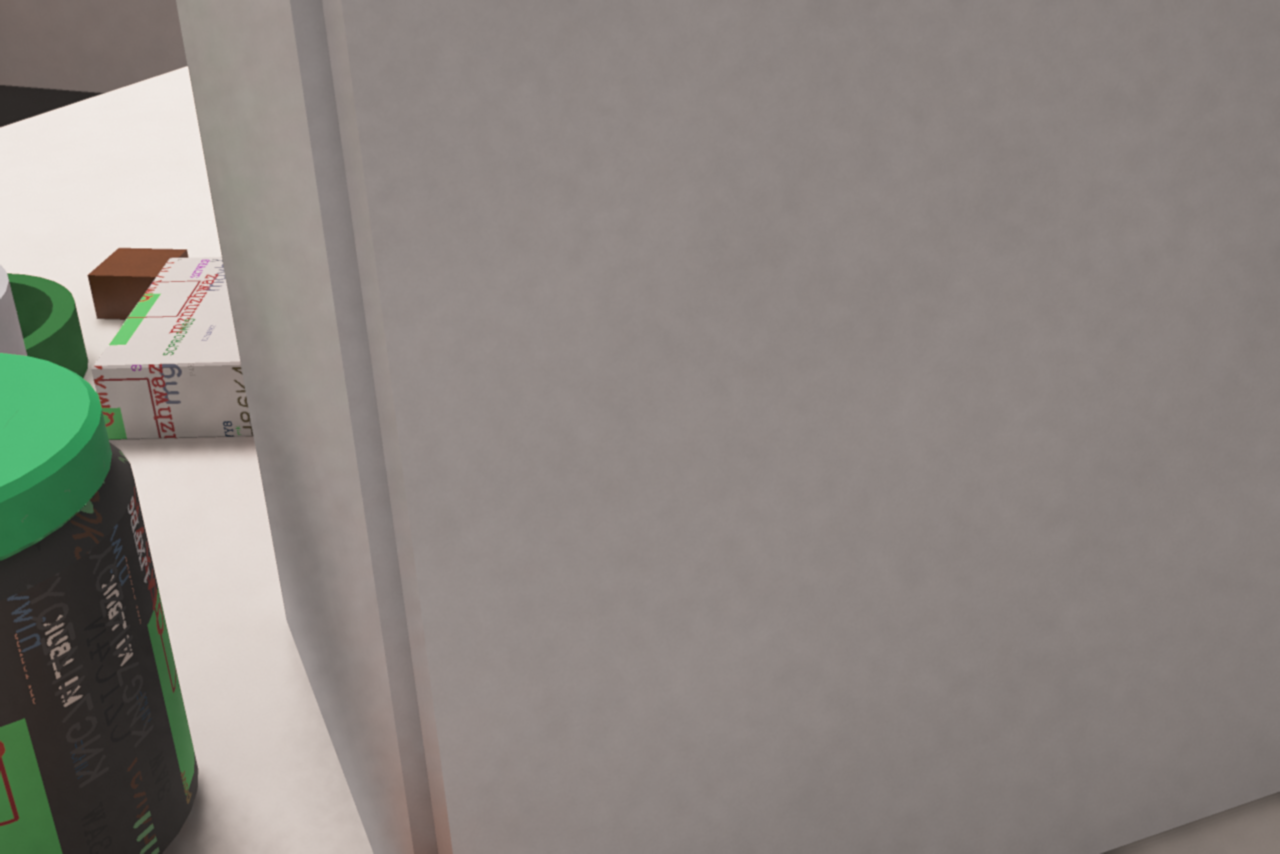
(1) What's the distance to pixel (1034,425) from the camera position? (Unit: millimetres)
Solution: 303 millimeters
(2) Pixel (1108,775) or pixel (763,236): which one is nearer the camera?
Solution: pixel (763,236)
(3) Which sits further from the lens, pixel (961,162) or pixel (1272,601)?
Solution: pixel (1272,601)
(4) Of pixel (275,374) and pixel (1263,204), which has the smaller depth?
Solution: pixel (1263,204)
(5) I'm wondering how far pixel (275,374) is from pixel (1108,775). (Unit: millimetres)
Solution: 196 millimeters
